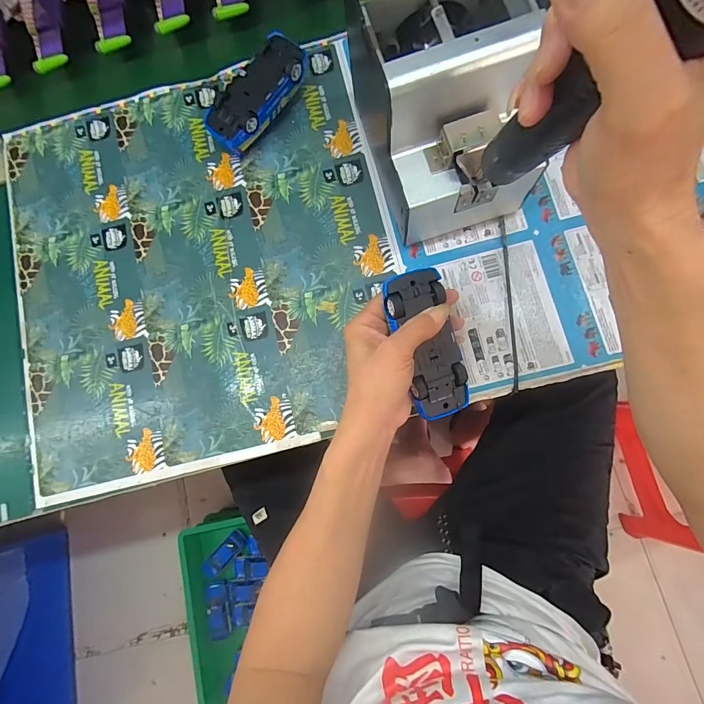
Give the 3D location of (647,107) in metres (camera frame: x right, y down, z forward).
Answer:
(0.103, -0.085, 0.129)

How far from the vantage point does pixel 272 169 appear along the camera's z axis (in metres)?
0.43

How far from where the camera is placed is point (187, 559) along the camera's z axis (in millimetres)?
953

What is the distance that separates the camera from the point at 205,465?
384 millimetres

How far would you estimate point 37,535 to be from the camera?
1.13 m

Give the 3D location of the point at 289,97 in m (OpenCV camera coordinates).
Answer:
(-0.069, -0.283, 0.411)

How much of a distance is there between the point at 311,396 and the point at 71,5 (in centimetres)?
58.8

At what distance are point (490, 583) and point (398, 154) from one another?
0.46 metres

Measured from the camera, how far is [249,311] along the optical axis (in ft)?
1.32

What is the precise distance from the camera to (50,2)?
18.19 inches

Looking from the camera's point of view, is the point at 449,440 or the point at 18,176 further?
the point at 449,440

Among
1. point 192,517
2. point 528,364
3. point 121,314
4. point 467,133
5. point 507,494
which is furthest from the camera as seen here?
point 192,517

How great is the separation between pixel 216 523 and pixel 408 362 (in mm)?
969

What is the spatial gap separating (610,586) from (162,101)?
1465mm

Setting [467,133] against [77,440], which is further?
[77,440]

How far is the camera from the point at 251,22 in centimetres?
49.6

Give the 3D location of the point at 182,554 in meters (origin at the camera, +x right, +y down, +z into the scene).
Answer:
(-0.434, 0.518, 0.950)

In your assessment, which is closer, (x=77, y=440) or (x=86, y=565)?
(x=77, y=440)

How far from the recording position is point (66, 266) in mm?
428

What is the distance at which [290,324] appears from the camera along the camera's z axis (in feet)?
1.30

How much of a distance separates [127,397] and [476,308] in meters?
0.38

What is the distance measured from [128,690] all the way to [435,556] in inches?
46.87

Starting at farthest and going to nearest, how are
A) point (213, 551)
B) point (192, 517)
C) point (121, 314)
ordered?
1. point (192, 517)
2. point (213, 551)
3. point (121, 314)
